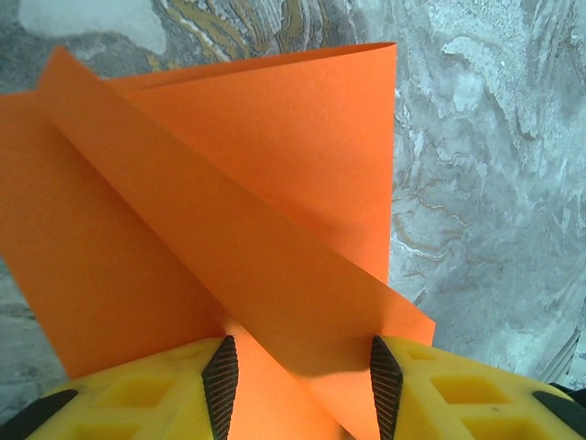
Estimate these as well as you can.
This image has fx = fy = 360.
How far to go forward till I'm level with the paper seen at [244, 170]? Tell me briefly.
About 0.7 centimeters.
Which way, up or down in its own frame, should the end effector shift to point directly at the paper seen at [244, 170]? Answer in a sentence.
It's up in the gripper's frame.
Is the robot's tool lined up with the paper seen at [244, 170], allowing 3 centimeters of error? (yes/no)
no
